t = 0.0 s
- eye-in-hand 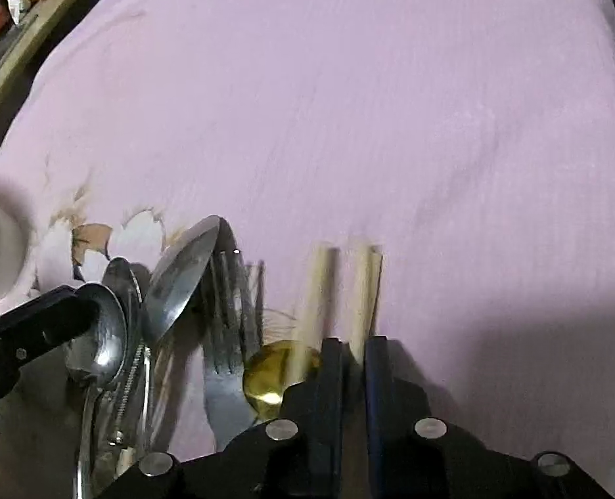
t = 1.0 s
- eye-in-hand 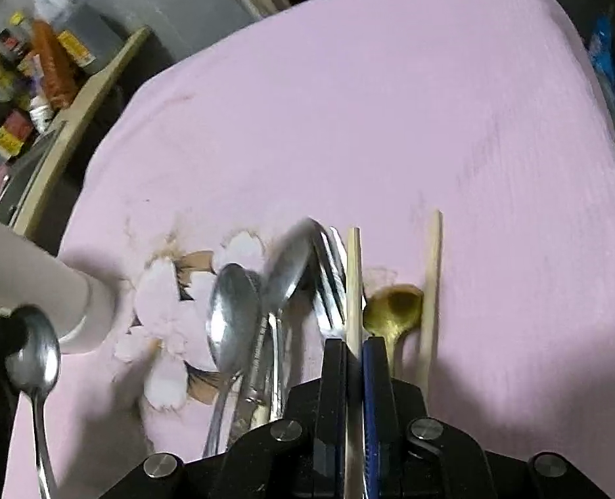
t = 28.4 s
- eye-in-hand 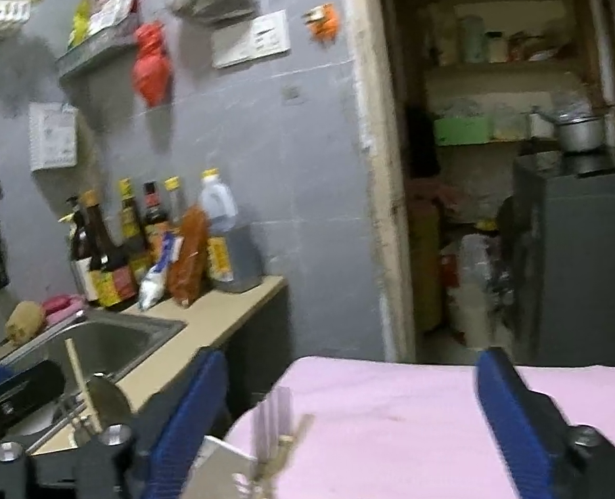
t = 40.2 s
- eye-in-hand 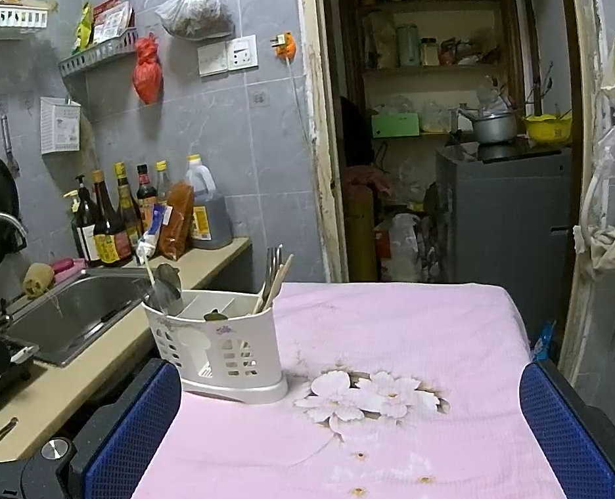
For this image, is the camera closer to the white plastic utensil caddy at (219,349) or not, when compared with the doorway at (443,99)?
Yes.
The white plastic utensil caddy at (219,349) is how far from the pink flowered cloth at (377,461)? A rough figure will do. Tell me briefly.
Approximately 22 centimetres.
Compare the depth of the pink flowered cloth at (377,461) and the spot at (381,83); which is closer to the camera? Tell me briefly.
The pink flowered cloth at (377,461) is closer.
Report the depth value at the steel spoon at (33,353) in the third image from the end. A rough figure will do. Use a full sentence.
The camera is 16 centimetres from the steel spoon at (33,353) in the third image from the end.
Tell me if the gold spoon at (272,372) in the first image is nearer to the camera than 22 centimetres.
Yes.
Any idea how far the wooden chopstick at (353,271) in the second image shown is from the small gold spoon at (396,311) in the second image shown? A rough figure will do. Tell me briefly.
approx 3 centimetres
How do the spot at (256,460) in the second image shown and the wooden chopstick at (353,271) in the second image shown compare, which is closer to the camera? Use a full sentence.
The spot at (256,460) in the second image shown is closest.
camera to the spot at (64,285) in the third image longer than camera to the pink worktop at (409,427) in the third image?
Yes.
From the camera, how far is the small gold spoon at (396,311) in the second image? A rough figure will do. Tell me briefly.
Approximately 17 centimetres.
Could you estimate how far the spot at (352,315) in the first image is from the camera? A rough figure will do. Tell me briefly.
Close to 13 centimetres.
